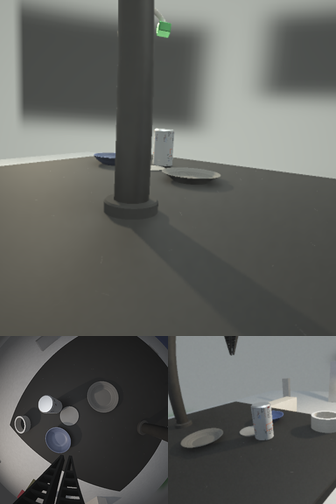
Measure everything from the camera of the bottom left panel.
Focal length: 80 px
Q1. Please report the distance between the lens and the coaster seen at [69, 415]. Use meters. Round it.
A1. 0.37 m.

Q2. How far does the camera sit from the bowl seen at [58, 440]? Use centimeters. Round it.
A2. I'd estimate 38 cm.

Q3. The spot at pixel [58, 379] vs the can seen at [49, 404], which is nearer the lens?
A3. The can seen at [49, 404], I think.

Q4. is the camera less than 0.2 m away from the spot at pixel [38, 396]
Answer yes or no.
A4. no

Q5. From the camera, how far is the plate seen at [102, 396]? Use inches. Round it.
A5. It's 14 in away.

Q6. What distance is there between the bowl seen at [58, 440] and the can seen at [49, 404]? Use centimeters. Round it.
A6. The distance is about 20 cm.

